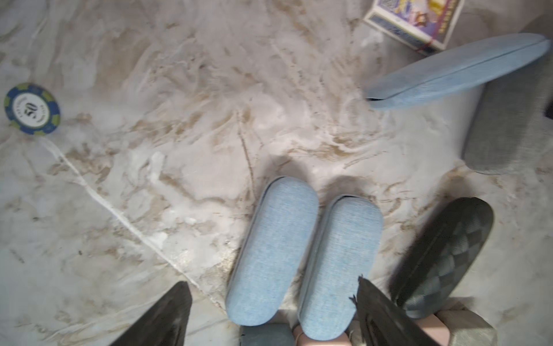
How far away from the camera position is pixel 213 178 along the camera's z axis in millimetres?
203

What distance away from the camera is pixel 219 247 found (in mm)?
217

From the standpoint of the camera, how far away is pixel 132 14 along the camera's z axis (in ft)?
0.557

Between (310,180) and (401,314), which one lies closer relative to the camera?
(401,314)

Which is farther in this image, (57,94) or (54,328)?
(54,328)

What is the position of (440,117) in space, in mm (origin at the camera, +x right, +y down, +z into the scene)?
(199, -68, 231)

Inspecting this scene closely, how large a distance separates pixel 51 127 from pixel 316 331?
322mm

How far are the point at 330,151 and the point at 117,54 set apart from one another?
0.221 metres

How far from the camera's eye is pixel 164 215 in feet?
0.664

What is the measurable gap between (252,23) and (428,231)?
29.8 centimetres

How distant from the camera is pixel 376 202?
0.769 feet

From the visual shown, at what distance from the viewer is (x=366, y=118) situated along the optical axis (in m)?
0.216

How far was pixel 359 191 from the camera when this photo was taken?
23.0 centimetres

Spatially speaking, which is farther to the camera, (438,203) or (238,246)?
(438,203)

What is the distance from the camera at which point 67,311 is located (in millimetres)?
204

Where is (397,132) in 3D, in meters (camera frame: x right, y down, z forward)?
(0.145, -0.050, 0.225)

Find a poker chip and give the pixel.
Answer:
(32, 109)

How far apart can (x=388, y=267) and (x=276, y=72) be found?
264mm
